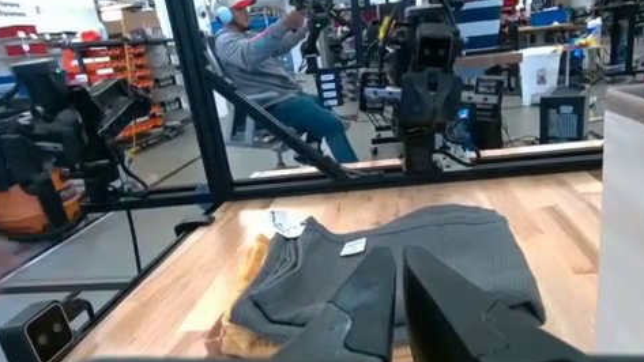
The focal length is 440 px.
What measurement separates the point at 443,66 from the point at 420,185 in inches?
9.73

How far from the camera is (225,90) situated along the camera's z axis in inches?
31.74

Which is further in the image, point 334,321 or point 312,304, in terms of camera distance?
point 312,304

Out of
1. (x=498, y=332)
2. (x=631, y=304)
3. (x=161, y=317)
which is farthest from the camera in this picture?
(x=161, y=317)

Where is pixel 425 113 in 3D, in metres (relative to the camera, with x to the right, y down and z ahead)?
(0.130, -0.084, 0.548)

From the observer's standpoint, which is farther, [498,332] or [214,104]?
[214,104]

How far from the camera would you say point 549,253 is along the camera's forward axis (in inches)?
18.14

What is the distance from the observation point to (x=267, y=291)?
1.159ft

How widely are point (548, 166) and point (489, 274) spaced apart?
0.454m

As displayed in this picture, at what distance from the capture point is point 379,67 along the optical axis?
0.586m

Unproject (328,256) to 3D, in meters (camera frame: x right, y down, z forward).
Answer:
(0.008, 0.078, 0.454)

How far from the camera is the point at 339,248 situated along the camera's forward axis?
0.475 meters

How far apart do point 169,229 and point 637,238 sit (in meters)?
0.725

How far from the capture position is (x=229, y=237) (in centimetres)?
66.4

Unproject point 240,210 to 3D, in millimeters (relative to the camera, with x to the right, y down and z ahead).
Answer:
(-141, 52, 788)

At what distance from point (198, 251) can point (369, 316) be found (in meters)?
0.599

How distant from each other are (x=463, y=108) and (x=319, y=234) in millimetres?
266

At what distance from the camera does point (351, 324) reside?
65 millimetres

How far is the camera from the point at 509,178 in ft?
2.384

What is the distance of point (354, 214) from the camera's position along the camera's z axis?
0.678 m

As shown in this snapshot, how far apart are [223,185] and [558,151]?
0.622 metres

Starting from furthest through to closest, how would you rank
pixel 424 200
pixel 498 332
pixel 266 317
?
1. pixel 424 200
2. pixel 266 317
3. pixel 498 332

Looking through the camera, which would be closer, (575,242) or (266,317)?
(266,317)
